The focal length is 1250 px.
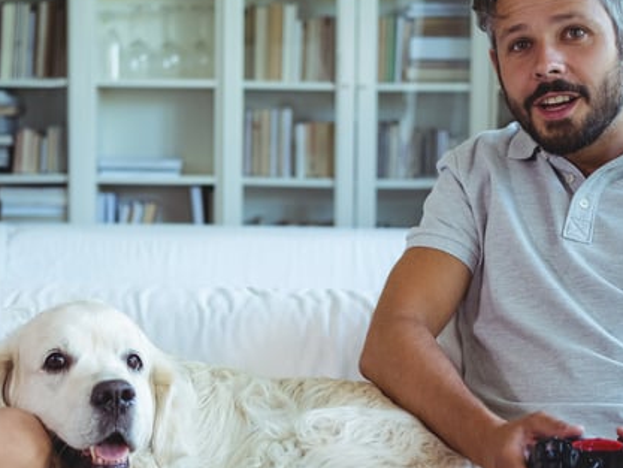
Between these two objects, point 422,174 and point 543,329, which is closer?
point 543,329

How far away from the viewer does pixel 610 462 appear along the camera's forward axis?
1.30 metres

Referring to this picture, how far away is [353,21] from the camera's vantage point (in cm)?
441

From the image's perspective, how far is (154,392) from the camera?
166 centimetres

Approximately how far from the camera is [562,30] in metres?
1.75

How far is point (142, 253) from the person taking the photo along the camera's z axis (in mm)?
2508

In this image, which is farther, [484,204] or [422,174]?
[422,174]

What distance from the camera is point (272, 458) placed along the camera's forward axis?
5.62 ft

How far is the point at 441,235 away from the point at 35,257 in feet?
3.29

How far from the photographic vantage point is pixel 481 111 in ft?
14.6

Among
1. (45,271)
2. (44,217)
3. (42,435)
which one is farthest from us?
(44,217)

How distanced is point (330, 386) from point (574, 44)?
1.93 feet

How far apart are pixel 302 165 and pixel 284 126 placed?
0.50 feet

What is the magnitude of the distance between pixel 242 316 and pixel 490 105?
2.51 meters

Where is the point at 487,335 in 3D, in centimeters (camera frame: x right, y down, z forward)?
(24, 14, 173)

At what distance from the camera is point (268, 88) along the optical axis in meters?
4.45

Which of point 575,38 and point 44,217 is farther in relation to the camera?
point 44,217

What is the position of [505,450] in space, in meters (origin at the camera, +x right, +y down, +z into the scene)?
(0.22, 0.24, 1.39)

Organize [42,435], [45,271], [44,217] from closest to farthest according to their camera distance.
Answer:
1. [42,435]
2. [45,271]
3. [44,217]

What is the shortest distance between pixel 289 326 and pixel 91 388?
61 centimetres

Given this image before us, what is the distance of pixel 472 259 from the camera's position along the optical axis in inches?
70.6

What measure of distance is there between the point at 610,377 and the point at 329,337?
0.59m

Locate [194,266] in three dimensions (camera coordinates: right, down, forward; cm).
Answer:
(-23, 7, 249)
